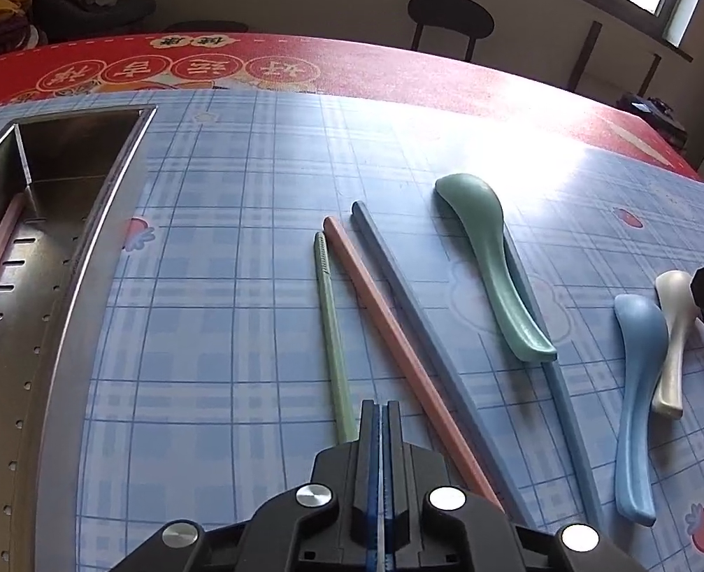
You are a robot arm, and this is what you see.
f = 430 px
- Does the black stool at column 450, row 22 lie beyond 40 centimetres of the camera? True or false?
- True
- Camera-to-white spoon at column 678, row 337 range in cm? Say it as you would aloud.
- Nineteen centimetres
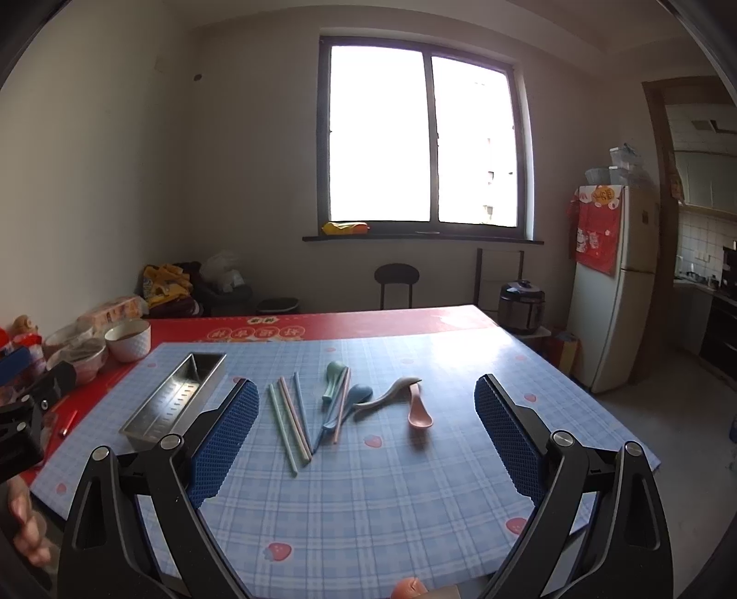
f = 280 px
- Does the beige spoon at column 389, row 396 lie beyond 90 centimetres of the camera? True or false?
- False
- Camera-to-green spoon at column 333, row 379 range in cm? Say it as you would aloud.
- Fifty-two centimetres
